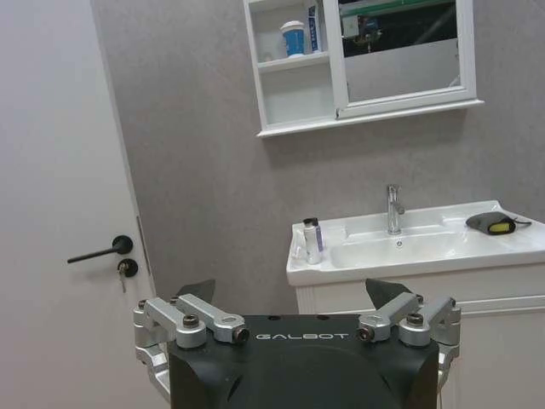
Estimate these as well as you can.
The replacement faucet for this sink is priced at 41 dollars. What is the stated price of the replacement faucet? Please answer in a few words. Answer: 41 dollars
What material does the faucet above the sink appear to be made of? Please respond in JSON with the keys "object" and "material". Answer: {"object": "faucet", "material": "metal"}
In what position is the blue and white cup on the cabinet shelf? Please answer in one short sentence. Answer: The cup is standing upright.
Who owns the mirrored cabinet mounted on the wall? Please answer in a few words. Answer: Cannot be determined from the photo.
i need the depth for the blue-and-white cup at [294, 38]
Round it. Reply in plain English. Answer: As far as I can tell, the blue-and-white cup at [294, 38] is 1.17 meters from the camera.
What depth would a depth sensor at the camera report for the spot at [490, 223]? Round it. Reply in plain English. Answer: Relative to the camera, the spot at [490, 223] sits at a depth of 1.08 meters.
Report the depth value at the faucet at [392, 210]. Round it. Reply in plain English. Answer: The camera is separated from the faucet at [392, 210] by 1.24 meters.
